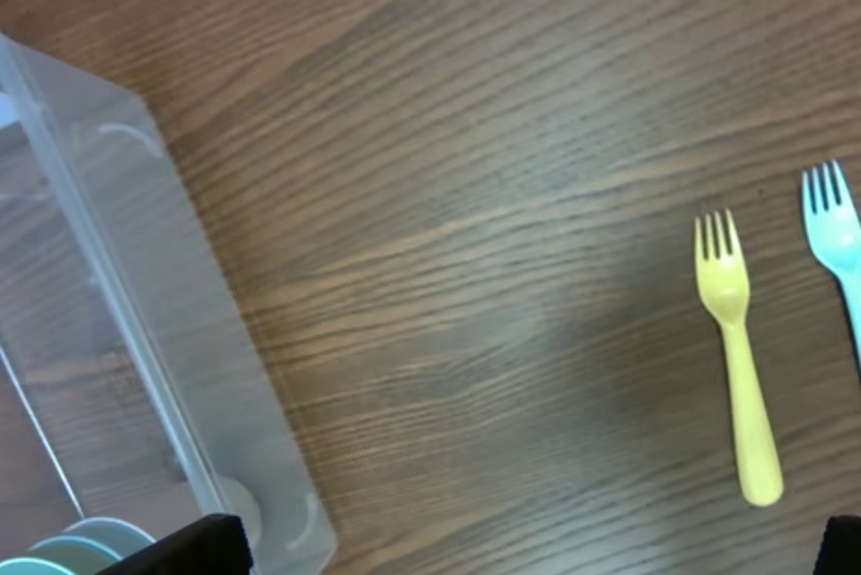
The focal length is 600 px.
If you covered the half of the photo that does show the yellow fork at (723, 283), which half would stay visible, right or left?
left

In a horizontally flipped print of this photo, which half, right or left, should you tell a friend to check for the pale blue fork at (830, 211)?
left

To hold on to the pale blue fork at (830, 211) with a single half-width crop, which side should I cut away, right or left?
left

